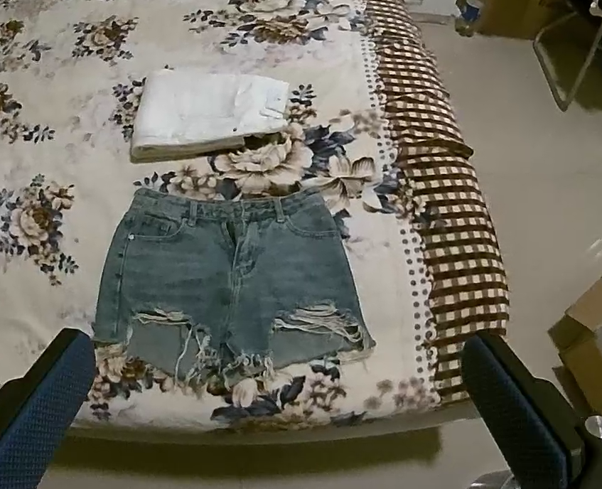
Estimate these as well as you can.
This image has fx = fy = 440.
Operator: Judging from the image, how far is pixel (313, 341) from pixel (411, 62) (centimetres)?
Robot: 74.8
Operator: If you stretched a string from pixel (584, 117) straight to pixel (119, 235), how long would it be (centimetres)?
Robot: 205.3
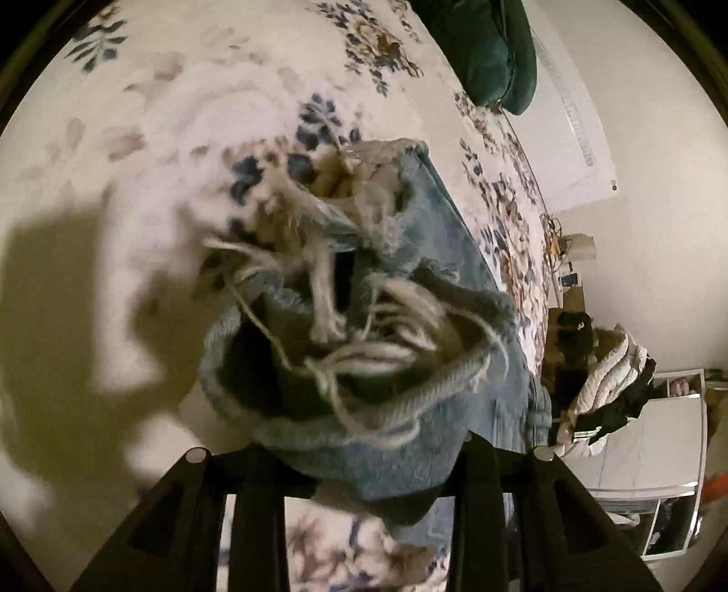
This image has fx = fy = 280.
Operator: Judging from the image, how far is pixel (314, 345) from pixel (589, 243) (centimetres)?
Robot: 183.0
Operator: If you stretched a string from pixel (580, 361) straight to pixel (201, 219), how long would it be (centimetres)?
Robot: 205.7
